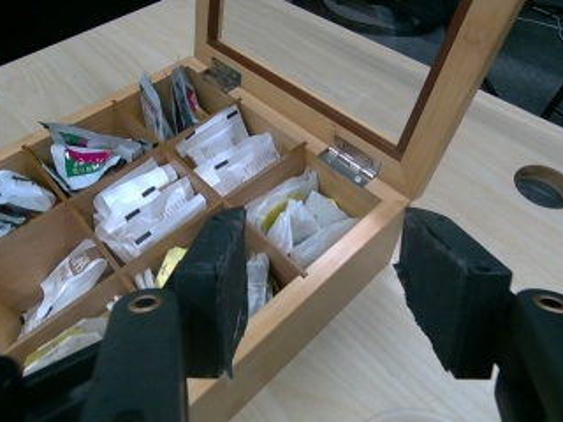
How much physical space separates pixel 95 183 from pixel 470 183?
0.295 m

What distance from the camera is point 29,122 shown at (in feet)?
1.329

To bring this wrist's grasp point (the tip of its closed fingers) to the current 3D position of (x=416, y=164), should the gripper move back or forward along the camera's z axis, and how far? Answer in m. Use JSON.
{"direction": "forward", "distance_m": 0.105}

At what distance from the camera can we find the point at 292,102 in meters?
0.269

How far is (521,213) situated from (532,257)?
0.137 ft

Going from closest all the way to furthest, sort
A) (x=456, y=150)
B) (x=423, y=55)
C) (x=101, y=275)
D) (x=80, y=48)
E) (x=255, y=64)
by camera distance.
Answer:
(x=423, y=55) < (x=101, y=275) < (x=255, y=64) < (x=456, y=150) < (x=80, y=48)

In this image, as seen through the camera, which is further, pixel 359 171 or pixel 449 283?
pixel 359 171

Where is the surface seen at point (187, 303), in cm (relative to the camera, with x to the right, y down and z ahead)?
(-1.8, 1.7, 7.3)

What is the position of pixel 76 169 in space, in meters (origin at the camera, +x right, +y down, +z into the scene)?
(-0.143, -0.029, 0.271)

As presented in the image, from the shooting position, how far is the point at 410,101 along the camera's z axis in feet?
0.703

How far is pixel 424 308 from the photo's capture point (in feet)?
0.265

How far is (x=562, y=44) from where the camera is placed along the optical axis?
1.532 meters

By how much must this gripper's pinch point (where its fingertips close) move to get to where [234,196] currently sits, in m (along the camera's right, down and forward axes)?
(-0.040, -0.016, 0.123)

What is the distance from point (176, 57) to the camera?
468mm

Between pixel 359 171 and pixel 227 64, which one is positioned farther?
pixel 227 64

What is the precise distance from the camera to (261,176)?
0.797 feet

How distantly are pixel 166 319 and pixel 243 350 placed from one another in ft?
0.401

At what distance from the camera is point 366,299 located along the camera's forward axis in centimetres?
26.9

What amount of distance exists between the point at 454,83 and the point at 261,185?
0.411ft

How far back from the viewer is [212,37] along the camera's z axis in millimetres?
312

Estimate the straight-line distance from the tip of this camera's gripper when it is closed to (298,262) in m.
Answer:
0.103

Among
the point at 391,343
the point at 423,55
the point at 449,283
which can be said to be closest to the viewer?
the point at 449,283

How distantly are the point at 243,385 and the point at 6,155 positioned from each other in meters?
0.224

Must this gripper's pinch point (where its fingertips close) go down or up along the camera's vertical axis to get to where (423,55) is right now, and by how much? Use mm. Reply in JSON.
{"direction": "up", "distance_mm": 89}

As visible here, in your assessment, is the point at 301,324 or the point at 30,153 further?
the point at 30,153

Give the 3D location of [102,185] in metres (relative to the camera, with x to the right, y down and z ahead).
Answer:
(-0.114, -0.016, 0.248)

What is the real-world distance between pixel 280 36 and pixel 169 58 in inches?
9.69
